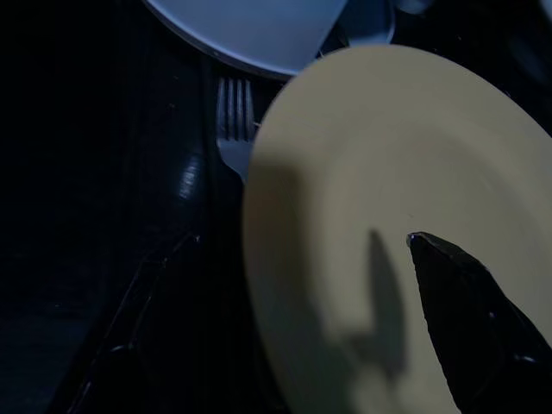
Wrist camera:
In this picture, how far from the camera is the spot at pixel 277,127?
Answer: Roughly 13.1 cm.
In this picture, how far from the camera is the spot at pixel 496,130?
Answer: Roughly 20.2 cm.
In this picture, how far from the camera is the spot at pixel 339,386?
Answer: Roughly 10.5 cm.
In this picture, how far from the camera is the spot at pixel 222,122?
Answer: Roughly 21.3 cm.
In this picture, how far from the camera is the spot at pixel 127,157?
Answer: Roughly 18.2 cm.
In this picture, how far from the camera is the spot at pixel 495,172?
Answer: Roughly 20.0 cm.
